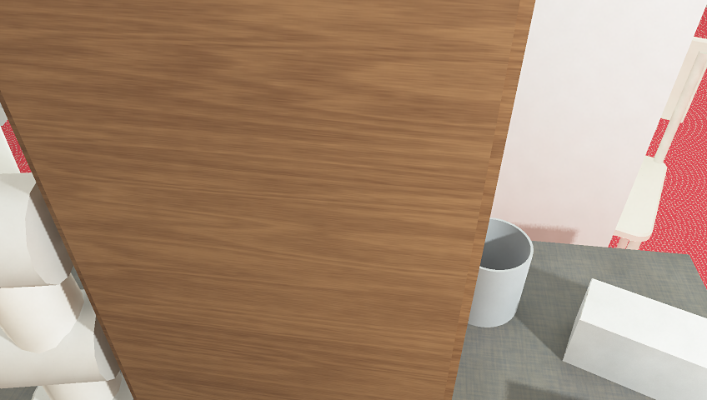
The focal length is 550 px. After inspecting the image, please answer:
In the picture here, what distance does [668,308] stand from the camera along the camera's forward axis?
574 mm

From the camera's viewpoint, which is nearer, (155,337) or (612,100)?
(155,337)

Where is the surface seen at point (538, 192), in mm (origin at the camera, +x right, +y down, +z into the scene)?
(342, -13, 1011)

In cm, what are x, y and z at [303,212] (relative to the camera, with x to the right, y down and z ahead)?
(-3.0, 0.8, 32.6)

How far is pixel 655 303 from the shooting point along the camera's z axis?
579mm

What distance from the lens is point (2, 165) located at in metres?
0.44

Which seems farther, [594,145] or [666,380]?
[594,145]

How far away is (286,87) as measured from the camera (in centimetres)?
27.5

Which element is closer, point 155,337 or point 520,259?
point 155,337

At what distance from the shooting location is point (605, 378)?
59.0 cm

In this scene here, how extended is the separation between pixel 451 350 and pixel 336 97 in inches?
8.20

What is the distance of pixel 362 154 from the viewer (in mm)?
294

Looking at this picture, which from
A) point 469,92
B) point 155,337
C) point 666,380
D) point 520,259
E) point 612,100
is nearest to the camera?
point 469,92

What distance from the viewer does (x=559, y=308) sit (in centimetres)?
66.7

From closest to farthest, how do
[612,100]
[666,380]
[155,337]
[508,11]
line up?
[508,11] < [155,337] < [666,380] < [612,100]

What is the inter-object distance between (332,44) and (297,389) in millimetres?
300

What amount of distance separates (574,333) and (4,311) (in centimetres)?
52.6

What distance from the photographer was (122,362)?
0.46m

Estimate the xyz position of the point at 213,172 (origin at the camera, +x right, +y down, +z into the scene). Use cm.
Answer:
(-8.1, -1.6, 31.7)

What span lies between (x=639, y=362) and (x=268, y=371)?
0.38 m

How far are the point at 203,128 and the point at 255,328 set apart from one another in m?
0.17

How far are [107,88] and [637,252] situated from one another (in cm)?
70.1

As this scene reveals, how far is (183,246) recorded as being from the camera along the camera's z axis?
36.0 centimetres
